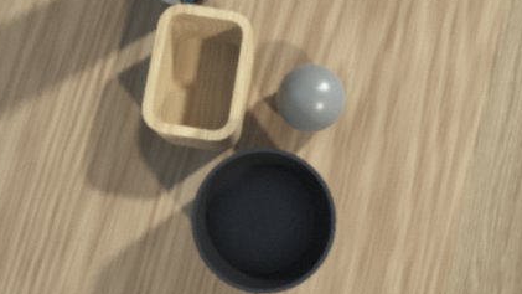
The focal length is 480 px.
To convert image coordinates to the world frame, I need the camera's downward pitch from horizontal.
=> ~82°
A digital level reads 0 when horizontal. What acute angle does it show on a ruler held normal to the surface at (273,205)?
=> ~90°
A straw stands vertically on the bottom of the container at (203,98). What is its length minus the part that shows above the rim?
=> ~4.0 centimeters
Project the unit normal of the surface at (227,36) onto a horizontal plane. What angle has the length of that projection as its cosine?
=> ~0°
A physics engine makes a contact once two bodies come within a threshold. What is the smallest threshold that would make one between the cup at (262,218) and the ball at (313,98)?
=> ~2.3 centimeters
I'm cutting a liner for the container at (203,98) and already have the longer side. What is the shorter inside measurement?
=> ~4.5 centimeters
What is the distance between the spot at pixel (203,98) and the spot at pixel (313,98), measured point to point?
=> ~7.7 centimeters
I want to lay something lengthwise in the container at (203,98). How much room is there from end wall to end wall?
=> ~6.6 centimeters
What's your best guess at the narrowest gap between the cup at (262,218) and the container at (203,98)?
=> ~1.4 centimeters
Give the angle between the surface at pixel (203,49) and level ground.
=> ~0°
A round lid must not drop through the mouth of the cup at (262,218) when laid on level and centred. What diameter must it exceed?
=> ~6.9 centimeters
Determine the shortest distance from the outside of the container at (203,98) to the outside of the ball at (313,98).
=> ~1.9 centimeters
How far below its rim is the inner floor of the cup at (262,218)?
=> ~6.5 centimeters
